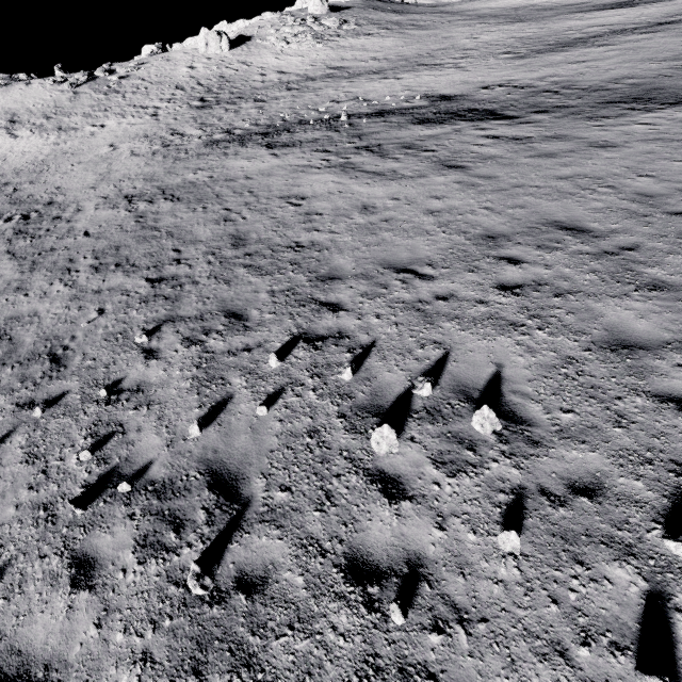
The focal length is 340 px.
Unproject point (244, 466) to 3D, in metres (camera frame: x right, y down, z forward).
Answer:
(-1.44, 1.87, 5.08)

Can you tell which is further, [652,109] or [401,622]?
[652,109]

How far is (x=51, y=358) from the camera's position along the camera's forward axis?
26.0 ft

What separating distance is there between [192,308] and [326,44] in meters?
48.6

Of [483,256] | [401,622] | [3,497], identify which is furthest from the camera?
[483,256]

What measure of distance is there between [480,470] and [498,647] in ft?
5.74

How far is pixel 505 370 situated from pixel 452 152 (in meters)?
11.2

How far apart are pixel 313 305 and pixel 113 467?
471 centimetres

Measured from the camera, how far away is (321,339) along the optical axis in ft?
22.4

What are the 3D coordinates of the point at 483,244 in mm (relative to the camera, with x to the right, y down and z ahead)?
(3461, -2346, 8297)

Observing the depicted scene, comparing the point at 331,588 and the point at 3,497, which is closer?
the point at 331,588

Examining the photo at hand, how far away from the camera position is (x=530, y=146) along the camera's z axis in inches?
488

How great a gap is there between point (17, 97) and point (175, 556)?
2128 inches

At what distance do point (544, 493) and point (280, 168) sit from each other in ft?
52.1

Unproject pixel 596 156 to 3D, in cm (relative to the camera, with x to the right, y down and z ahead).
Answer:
(811, -588, 1084)

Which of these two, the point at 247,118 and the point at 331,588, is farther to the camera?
the point at 247,118

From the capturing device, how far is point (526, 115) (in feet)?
49.5

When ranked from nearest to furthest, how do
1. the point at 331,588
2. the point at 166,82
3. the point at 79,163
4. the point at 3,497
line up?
the point at 331,588, the point at 3,497, the point at 79,163, the point at 166,82

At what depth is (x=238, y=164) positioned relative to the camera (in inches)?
677

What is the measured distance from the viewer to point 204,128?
1000 inches

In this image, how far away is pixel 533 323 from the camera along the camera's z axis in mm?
6152

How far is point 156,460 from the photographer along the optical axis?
213 inches

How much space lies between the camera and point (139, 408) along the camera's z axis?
20.7ft
